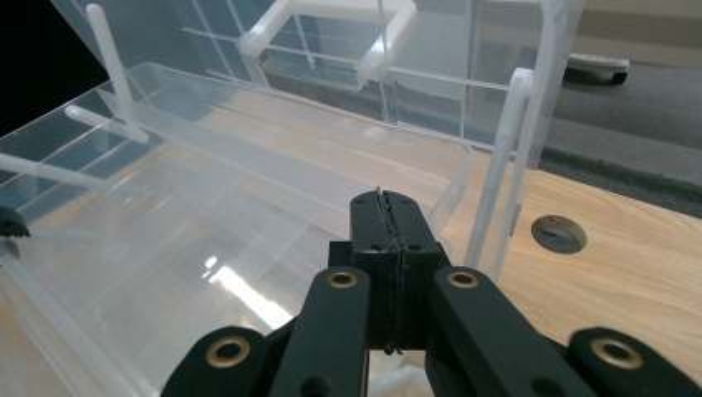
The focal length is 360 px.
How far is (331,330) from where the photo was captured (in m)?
0.064

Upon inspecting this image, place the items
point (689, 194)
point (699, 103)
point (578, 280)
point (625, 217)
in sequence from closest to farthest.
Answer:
point (578, 280)
point (625, 217)
point (689, 194)
point (699, 103)

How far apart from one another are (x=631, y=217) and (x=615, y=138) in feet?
3.951

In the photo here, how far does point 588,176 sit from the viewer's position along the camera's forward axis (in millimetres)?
1209

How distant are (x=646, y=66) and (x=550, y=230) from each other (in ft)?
5.863

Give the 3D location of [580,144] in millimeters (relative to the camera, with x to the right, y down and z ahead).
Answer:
(848, -197, 1316)

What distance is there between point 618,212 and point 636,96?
1484 millimetres

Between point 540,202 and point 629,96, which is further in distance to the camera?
point 629,96

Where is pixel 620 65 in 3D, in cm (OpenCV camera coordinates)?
(113.6, -56.0, 150.3)

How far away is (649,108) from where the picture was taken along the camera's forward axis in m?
1.405

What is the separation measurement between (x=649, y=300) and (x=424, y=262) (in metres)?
0.321

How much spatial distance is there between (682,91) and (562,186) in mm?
1578

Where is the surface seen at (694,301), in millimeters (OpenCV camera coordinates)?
(283, 85, 294)

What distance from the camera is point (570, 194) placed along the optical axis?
39.3cm

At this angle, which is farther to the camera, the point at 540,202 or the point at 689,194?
the point at 689,194

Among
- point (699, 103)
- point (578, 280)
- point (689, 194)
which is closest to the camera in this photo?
point (578, 280)

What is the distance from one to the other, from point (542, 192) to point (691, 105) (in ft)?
4.975

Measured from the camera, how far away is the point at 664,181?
1.146 m

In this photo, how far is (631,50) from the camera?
107.3 centimetres

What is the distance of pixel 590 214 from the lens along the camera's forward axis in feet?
1.214

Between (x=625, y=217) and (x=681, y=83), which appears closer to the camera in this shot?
(x=625, y=217)

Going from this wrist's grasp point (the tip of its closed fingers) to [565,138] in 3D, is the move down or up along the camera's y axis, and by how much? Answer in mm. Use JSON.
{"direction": "up", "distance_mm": 234}

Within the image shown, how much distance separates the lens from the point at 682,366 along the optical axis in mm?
262

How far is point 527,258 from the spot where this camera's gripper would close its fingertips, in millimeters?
285

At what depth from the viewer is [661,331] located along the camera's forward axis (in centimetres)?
28.1

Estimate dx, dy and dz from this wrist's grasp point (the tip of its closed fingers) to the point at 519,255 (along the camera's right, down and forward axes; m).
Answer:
(0.154, 0.049, 0.234)
